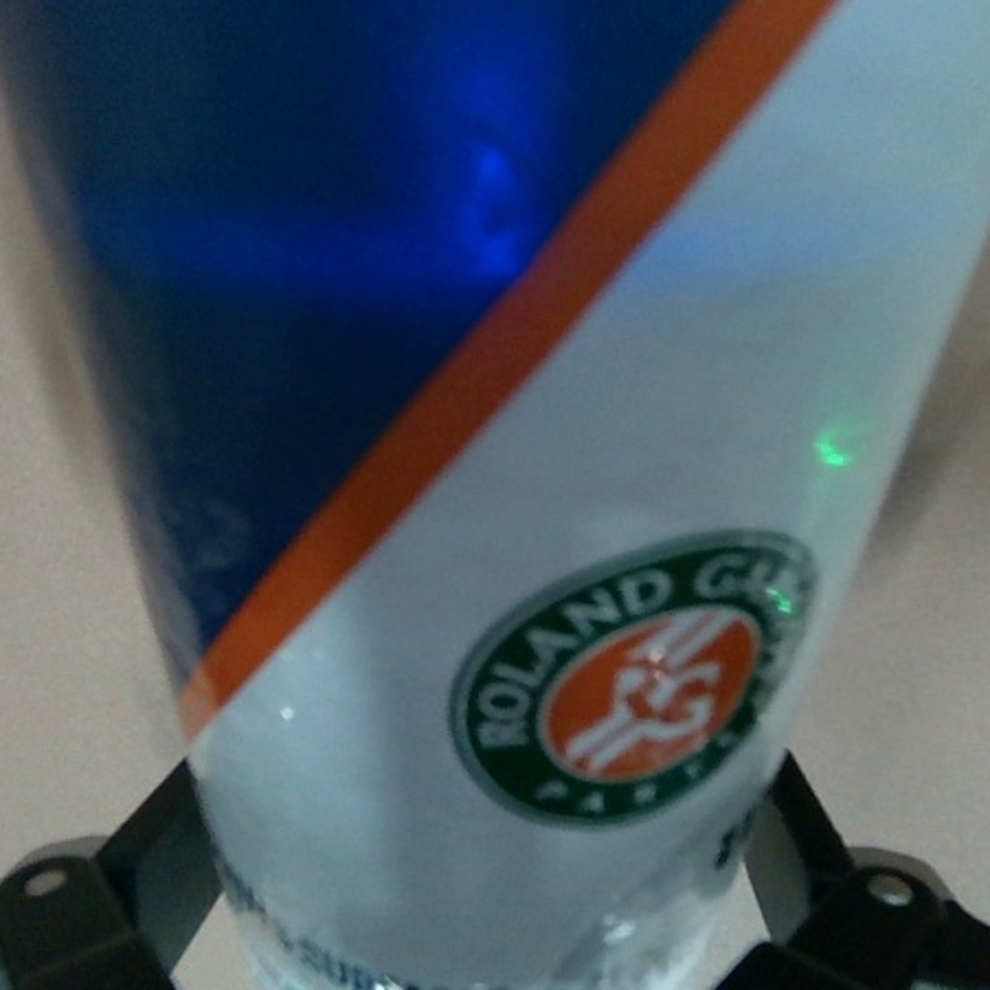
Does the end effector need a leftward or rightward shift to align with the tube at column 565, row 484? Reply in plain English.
That's right.

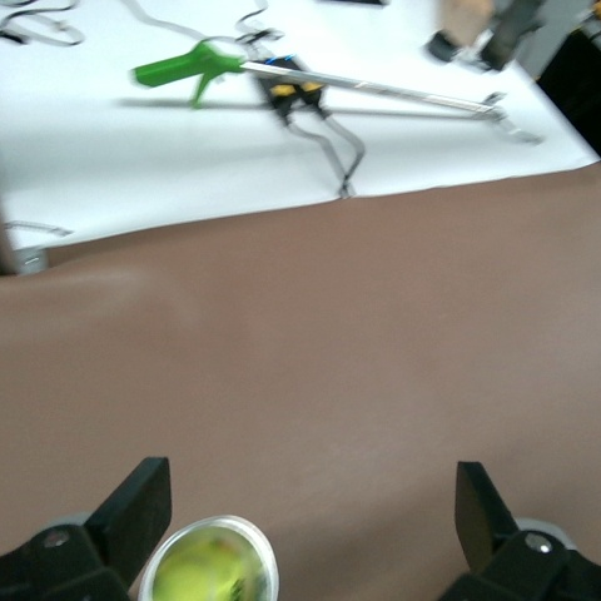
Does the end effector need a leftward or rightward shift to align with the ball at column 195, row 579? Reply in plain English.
That's left.

